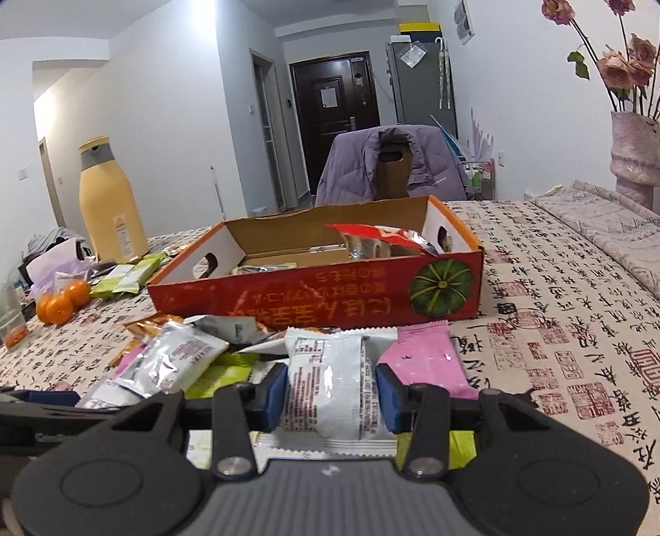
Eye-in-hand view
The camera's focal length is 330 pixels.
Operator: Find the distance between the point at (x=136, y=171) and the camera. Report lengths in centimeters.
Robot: Roughly 281cm.
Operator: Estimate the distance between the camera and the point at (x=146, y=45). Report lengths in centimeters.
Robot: Roughly 228cm.
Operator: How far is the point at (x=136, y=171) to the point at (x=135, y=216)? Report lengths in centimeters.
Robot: Roughly 278cm.
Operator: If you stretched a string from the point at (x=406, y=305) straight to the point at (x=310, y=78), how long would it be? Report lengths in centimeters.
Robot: Roughly 491cm.
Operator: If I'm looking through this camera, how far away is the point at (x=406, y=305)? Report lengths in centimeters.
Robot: Roughly 28cm.
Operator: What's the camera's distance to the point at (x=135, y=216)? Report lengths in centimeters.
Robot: Roughly 67cm.
